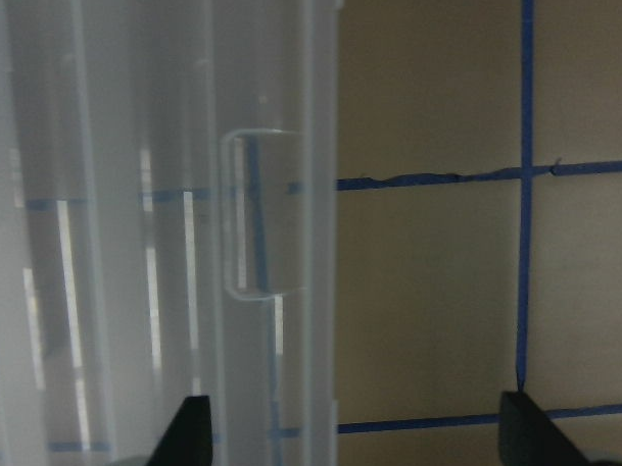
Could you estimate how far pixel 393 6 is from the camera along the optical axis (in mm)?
385

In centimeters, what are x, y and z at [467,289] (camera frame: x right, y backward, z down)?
(14.4, -43.2, 5.2)

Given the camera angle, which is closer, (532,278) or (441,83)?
(441,83)

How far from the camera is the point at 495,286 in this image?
0.431m

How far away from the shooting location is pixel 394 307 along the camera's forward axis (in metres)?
0.436

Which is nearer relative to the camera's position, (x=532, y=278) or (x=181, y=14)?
(x=181, y=14)

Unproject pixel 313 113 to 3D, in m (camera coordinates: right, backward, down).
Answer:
(0.002, -0.403, -0.102)

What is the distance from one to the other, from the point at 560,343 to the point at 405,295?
156 millimetres

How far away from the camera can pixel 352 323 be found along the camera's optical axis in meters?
0.440

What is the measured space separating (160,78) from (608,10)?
0.376 meters

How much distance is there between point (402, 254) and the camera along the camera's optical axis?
0.426 metres

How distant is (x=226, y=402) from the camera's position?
1.495 feet

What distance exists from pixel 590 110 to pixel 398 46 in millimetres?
175

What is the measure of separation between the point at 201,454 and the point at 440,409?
0.373 metres

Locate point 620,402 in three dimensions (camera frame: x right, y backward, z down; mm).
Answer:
(302, -452, 166)

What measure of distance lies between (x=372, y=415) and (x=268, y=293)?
15.9 centimetres

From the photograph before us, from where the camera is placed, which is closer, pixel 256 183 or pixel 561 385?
pixel 256 183

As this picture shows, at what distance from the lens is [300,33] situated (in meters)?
0.390

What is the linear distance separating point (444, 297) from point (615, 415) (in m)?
0.214

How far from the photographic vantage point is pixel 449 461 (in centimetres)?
46.6

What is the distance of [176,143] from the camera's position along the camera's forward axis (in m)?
0.409
